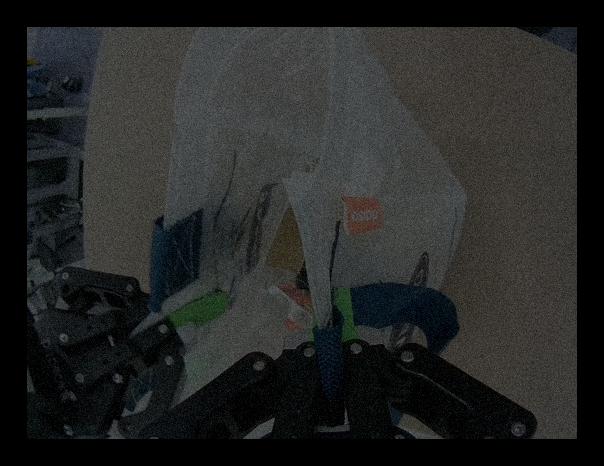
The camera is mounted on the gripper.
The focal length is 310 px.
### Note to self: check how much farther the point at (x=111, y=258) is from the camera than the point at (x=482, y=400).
About 466 mm

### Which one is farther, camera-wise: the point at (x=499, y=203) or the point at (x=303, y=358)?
The point at (x=499, y=203)

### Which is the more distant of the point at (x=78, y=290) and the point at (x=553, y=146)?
The point at (x=553, y=146)

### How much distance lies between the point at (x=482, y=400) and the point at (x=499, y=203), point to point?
About 285 mm

